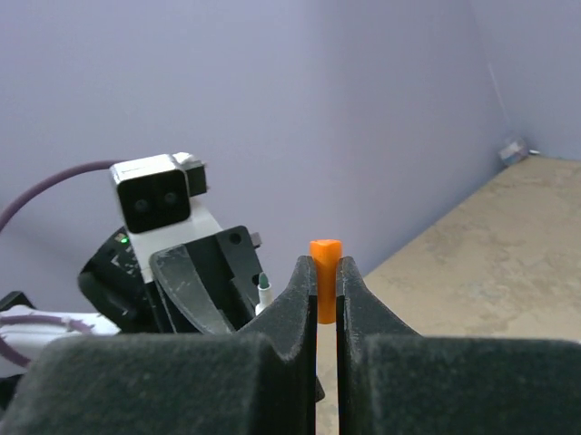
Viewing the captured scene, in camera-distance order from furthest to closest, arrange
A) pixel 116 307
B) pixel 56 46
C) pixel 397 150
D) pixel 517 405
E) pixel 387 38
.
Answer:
pixel 397 150 → pixel 387 38 → pixel 56 46 → pixel 116 307 → pixel 517 405

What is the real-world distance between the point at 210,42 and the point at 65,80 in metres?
0.217

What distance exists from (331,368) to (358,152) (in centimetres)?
68.1

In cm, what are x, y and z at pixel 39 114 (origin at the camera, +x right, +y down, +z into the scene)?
(-36.2, -14.9, 60.7)

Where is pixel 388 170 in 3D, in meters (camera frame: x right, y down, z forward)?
(0.200, -0.095, 0.785)

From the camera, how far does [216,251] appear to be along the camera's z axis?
0.833ft

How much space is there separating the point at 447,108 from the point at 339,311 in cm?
80.1

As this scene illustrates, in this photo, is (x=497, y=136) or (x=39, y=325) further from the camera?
(x=497, y=136)

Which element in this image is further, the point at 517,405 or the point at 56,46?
the point at 56,46

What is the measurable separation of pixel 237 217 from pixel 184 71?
0.256m

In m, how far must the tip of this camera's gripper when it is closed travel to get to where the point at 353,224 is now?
0.654

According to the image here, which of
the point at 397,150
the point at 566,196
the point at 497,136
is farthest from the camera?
the point at 497,136

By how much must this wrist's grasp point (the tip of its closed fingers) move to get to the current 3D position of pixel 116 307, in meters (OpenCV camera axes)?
(-0.148, 0.052, 0.168)

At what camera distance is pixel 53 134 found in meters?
0.617

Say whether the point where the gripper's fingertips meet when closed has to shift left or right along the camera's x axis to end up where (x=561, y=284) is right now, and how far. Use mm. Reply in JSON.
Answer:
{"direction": "right", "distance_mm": 358}

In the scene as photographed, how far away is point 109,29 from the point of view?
1.981 feet

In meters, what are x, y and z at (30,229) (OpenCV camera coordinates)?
(-0.398, 0.019, 0.642)

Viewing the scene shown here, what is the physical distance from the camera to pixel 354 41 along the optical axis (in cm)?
70.2

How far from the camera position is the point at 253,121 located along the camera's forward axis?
2.267 feet

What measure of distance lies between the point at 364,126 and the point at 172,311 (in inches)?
23.62

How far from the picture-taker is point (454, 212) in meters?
0.780

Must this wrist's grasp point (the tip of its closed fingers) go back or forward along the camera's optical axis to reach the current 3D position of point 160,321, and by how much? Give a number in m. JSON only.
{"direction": "forward", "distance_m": 0.101}

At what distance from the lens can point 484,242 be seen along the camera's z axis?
2.152ft

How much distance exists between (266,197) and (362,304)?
2.102 ft

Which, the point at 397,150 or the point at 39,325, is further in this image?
the point at 397,150

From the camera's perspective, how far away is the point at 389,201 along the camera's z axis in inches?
31.56

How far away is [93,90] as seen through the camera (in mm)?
618
